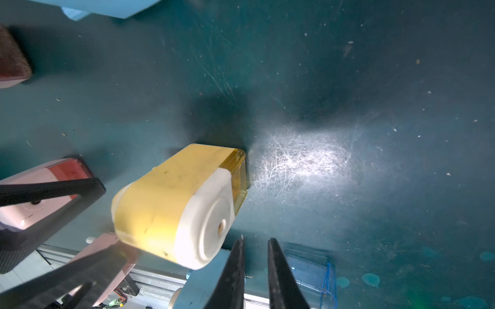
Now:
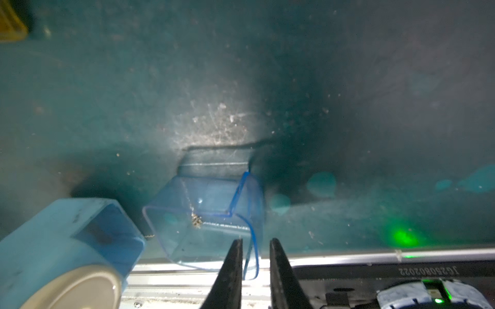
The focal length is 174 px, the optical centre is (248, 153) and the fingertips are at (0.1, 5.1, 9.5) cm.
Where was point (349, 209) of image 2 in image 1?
[387, 296]
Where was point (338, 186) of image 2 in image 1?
[380, 283]
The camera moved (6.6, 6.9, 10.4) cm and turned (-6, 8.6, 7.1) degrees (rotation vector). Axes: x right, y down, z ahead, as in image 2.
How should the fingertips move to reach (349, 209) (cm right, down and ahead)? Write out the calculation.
Match in image 1: (387, 296)
Lens distortion: small, but non-square pixels can throw off triangulation
Depth by eye: about 10.5 cm
Right of the camera: about 6.1 cm
Down from the camera: about 3.2 cm
From the fingertips = (right, down, depth) - fingertips = (6.1, 3.2, 10.5) - (0.1, 5.1, 9.5) = (6.0, -1.9, 1.0) cm
Between the fingers? no
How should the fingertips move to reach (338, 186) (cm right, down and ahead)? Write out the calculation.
Match in image 1: (380, 283)
Lens distortion: small, but non-square pixels can throw off triangulation
Depth by eye: about 9.8 cm
Right of the camera = (x - centre x) * depth / focal length = (338 - 248) * 9.8 / 174 = 5.1 cm
Down from the camera = (y - centre y) * depth / focal length = (186 - 153) * 9.8 / 174 = 1.9 cm
From the fingertips = (right, down, depth) - fingertips = (5.1, 1.9, 9.8) - (0.1, 5.1, 9.5) = (5.0, -3.2, 0.3) cm
Between the fingers? no
